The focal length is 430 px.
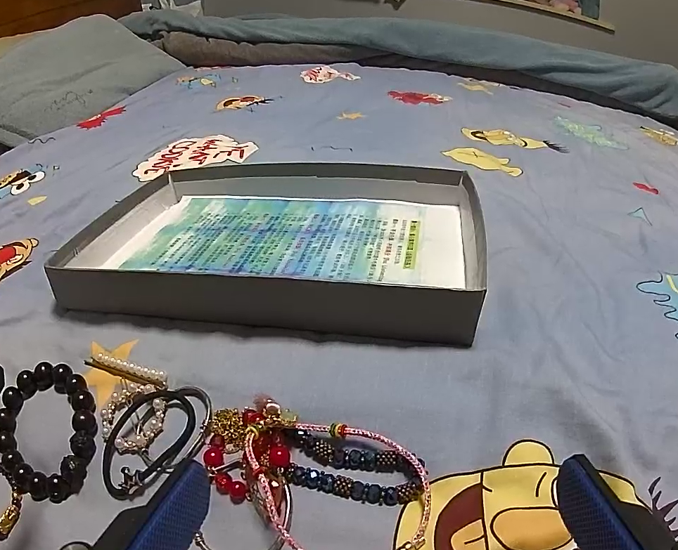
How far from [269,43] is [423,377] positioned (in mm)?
1252

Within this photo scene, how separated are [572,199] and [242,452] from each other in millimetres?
406

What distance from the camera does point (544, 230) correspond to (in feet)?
1.134

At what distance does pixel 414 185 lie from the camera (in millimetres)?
372

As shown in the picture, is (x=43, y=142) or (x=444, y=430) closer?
(x=444, y=430)

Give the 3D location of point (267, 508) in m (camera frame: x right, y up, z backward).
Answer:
(-0.028, -0.084, -0.140)

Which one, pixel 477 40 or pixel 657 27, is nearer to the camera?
pixel 477 40

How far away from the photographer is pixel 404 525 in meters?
0.150

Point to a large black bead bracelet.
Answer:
(84, 415)

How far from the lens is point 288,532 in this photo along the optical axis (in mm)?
151

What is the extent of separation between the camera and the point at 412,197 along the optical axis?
0.376 metres

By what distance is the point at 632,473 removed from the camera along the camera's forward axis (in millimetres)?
148

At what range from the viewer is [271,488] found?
160 millimetres

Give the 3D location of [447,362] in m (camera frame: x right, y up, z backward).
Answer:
(0.055, -0.043, -0.211)

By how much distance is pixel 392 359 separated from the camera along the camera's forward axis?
215 mm

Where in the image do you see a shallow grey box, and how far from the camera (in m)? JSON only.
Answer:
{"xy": [271, 305], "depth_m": 0.231}

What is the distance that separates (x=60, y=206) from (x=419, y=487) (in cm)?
49.5

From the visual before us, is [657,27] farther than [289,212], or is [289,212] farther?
[657,27]

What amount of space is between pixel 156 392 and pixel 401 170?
268 millimetres
